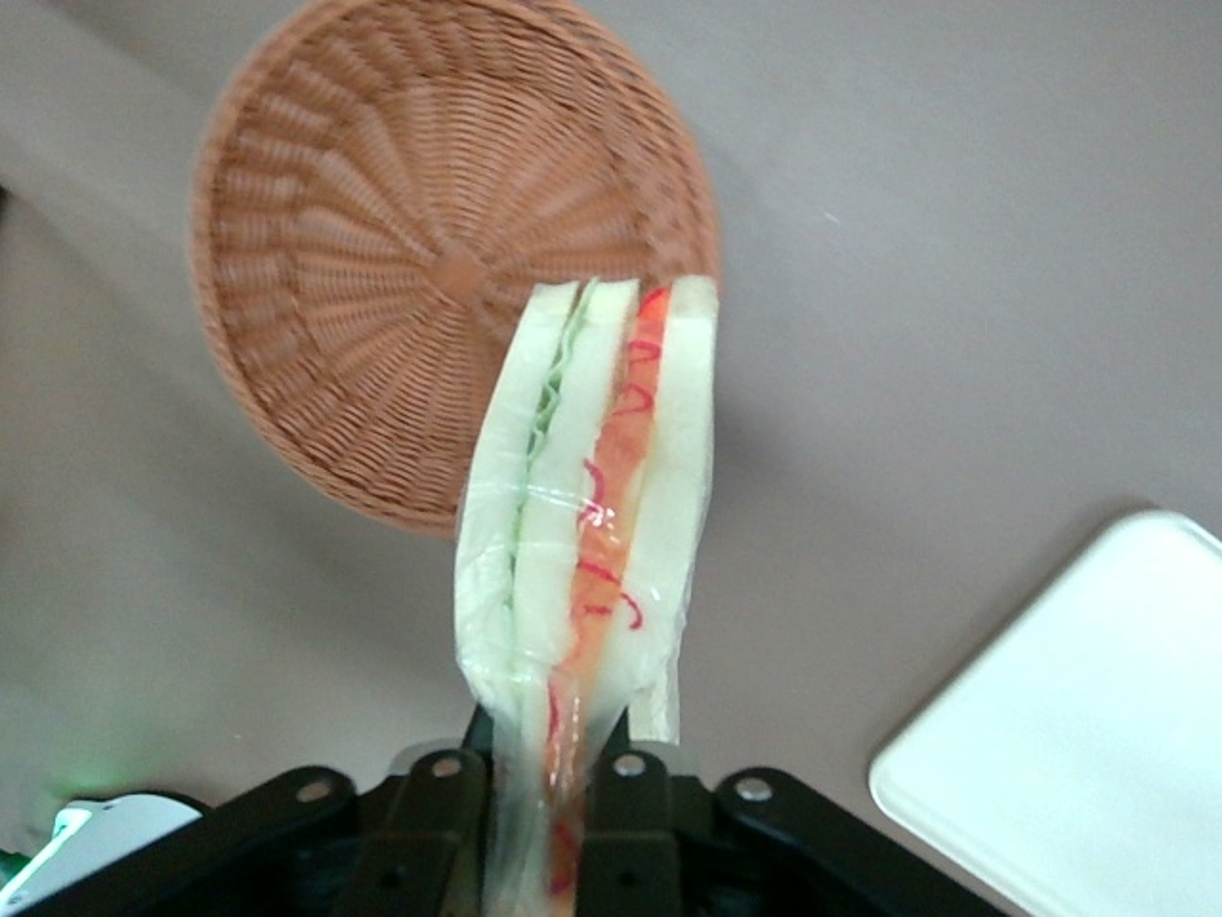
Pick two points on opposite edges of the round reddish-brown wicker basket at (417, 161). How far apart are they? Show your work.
True size ≈ 28.3 cm
Edge pixels: (240, 402), (613, 38)
Size in pixels = √((613 - 240)² + (402 - 38)²) = 521 px
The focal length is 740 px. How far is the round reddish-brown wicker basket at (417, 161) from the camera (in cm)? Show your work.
Distance = focal length × true size / size in pixels = 740 × 28.3 / 521 = 40.2 cm
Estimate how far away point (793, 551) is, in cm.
47.0
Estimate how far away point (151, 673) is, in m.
0.563
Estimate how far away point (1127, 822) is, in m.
0.488
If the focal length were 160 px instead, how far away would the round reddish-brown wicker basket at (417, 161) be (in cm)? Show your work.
Distance = focal length × true size / size in pixels = 160 × 28.3 / 521 = 8.7 cm
